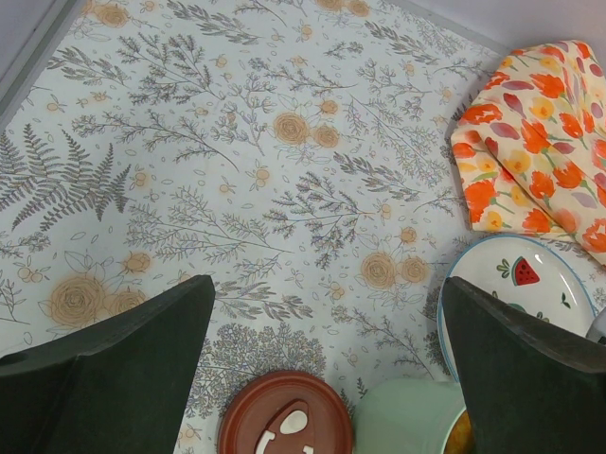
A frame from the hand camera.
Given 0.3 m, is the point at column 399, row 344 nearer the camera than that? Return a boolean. false
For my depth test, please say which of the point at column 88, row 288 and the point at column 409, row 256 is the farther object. the point at column 409, row 256
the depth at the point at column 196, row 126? 0.429 m
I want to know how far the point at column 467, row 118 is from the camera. 0.476 m
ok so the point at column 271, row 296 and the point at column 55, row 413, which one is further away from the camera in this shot the point at column 271, row 296
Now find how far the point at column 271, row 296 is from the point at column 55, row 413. 0.327 m
